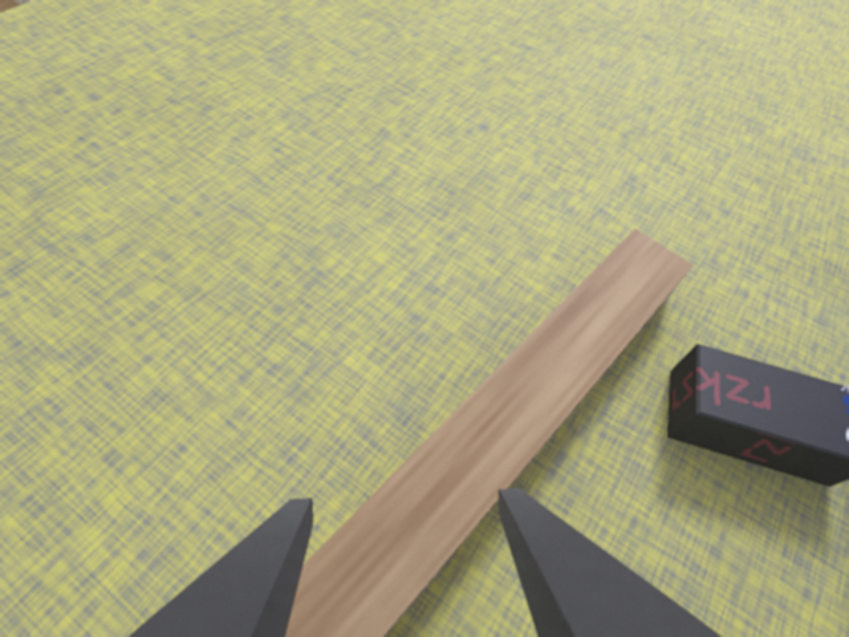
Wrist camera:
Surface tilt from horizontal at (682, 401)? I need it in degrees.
90 degrees

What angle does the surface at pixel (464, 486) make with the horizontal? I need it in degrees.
0 degrees

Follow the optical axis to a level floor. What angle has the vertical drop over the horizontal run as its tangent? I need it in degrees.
56 degrees

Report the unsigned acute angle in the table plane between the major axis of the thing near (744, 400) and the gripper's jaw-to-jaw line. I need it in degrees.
19 degrees

